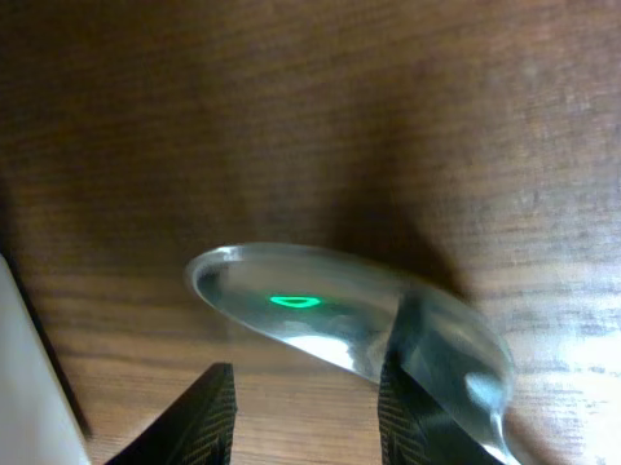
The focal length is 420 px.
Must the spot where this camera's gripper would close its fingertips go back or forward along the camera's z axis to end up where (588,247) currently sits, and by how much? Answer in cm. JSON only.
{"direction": "back", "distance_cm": 1.7}

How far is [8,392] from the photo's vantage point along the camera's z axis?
10.9 cm

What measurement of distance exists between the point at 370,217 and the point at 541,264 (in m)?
0.034

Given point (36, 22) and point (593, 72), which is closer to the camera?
point (593, 72)

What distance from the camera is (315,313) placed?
97 millimetres

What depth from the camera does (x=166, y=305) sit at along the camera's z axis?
110 mm

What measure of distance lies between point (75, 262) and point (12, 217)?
2.2cm

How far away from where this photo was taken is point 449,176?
0.264 ft

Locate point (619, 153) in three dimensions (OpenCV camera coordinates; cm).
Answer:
(5.2, -1.4, 7.2)

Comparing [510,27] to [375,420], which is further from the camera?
[375,420]

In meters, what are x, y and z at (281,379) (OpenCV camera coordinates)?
(-0.008, 0.038, 0.108)

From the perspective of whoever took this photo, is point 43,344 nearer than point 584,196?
No

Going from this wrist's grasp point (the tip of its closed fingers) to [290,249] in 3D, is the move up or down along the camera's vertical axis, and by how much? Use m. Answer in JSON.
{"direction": "up", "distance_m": 0.031}

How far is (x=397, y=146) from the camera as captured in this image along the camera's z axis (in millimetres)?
81

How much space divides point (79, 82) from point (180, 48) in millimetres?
28

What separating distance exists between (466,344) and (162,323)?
0.077 meters

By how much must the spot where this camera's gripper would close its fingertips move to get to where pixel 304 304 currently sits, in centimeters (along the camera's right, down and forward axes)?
(0.1, -1.8, 0.2)

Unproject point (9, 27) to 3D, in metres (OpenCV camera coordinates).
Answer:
(-0.070, -0.047, 0.095)

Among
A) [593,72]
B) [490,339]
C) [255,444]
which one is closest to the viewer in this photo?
[593,72]

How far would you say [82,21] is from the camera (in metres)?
0.089

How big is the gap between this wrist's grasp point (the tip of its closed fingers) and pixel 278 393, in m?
0.018

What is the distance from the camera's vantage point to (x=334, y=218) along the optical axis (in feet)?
0.294

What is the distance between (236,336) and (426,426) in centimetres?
5.6

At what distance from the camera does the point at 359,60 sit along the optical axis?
7.8cm

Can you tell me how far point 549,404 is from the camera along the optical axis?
0.298 ft

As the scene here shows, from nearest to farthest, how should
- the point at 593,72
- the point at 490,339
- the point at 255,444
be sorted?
1. the point at 593,72
2. the point at 490,339
3. the point at 255,444

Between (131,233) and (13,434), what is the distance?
6.3 centimetres
